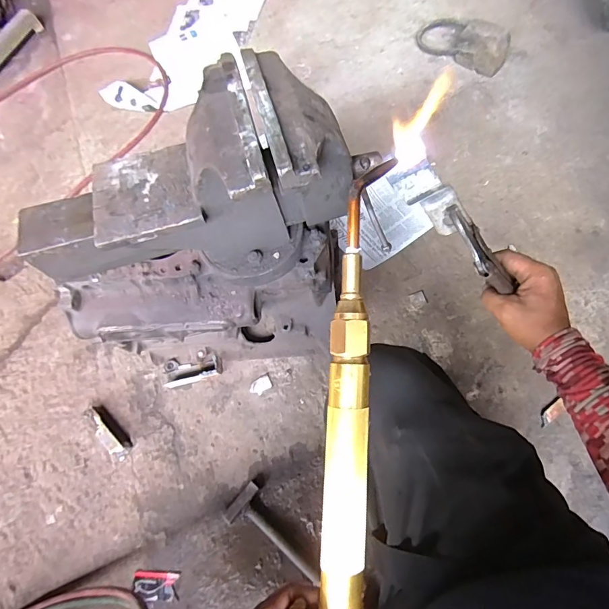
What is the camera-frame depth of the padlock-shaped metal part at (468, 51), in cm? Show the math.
Edges: (423, 26), (506, 59)
Real size across the view ≈ 27.5 cm
Size in the image = √((506 − 423)² + (59 − 26)²) = 89 px
Focal length ≈ 400 px
Depth = focal length × real size / size in the image = 400 × 27.5 / 89 = 123.6 cm
